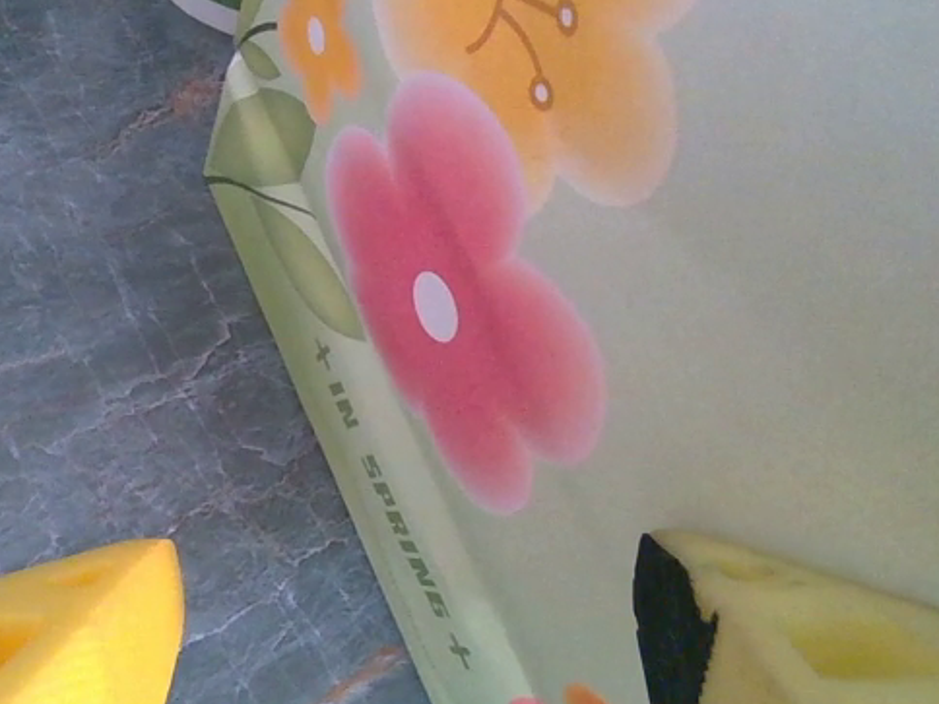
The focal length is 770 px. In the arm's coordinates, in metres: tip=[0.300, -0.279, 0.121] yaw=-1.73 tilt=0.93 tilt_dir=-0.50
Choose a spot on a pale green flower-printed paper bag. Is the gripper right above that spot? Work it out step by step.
Pale green flower-printed paper bag: pixel (656, 144)
Spot straight below the gripper: (229, 598)
Error right in the picture: about 0.013 m
Error up in the picture: about 0.042 m
Picture right, in the arm's axes = (cos(yaw), sin(yaw)) = (cos(-1.73), sin(-1.73)) = (-0.159, -0.987)
Picture up, in the arm's axes = (-sin(yaw), cos(yaw)) = (0.987, -0.159)
Move = error right * picture right + error up * picture up = 0.013 * (-0.159, -0.987) + 0.042 * (0.987, -0.159) = (0.039, -0.020) m
Goal = tip + move = (0.300, -0.279) + (0.039, -0.020) = (0.339, -0.299) m
Distance to move = sqrt(0.039^2 + (-0.020)^2) = 0.044 m
Lined up (within 0.02 m)? 0.044 >= 0.02, so no
